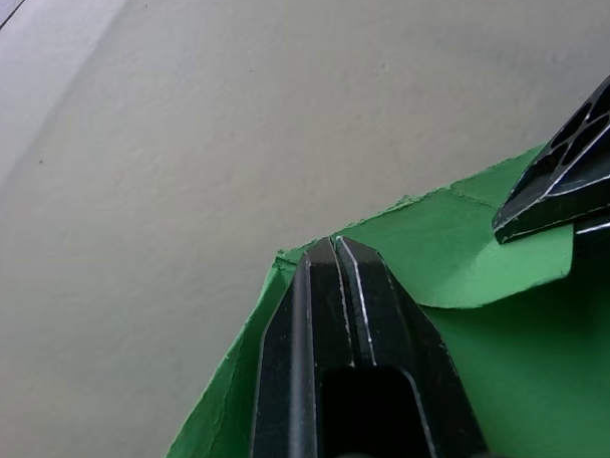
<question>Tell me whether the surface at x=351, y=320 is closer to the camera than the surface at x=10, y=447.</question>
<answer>Yes.</answer>
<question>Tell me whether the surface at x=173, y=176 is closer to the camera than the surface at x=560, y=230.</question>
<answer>No.</answer>
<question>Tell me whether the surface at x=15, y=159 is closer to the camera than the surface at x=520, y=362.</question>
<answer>No.</answer>
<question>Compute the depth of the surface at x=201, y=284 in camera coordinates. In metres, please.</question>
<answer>0.100 metres.</answer>
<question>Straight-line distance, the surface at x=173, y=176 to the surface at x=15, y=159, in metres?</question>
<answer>They're about 0.060 metres apart.</answer>
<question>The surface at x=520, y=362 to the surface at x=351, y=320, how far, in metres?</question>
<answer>It comes to 0.043 metres.</answer>
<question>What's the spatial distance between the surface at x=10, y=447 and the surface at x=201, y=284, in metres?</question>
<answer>About 0.054 metres, straight-line.</answer>
